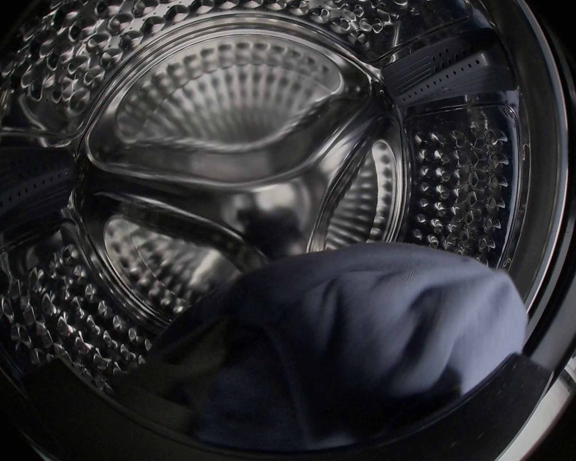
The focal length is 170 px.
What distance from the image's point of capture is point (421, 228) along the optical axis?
0.248 meters

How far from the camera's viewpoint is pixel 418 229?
0.256 m

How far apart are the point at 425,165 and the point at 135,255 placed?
435 mm

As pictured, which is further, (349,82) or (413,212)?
(413,212)

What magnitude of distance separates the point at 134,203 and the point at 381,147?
34.6cm

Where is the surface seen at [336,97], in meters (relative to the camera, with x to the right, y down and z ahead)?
(0.065, -0.175, 0.178)

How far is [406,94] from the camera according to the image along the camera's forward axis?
5.50 inches

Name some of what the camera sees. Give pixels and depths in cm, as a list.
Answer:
- drum [233, 110]: 14.4 cm

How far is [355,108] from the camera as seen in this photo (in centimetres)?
18.5

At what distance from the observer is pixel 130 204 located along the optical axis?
0.475ft

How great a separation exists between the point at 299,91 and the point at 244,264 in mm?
220

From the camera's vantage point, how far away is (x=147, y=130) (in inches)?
4.65

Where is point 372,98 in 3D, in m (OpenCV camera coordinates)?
(0.124, -0.191, 0.185)

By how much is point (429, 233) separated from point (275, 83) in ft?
1.059

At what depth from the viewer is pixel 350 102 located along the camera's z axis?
18.2 centimetres

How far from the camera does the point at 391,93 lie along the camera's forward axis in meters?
0.159
